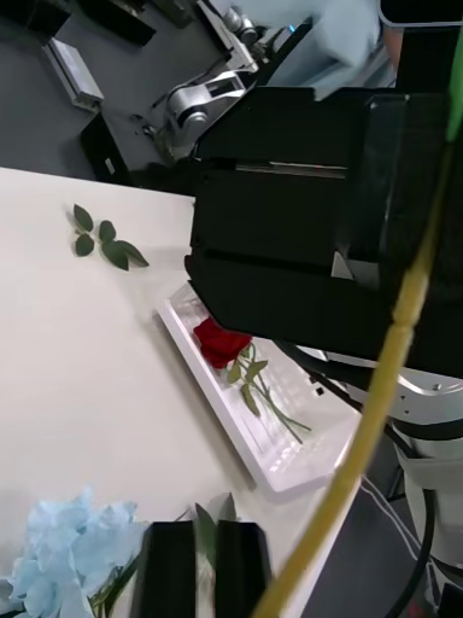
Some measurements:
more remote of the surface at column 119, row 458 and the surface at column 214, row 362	The surface at column 214, row 362
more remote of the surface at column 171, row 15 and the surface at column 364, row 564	The surface at column 171, row 15
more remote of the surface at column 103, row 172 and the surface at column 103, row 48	The surface at column 103, row 48
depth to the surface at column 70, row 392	0.53m
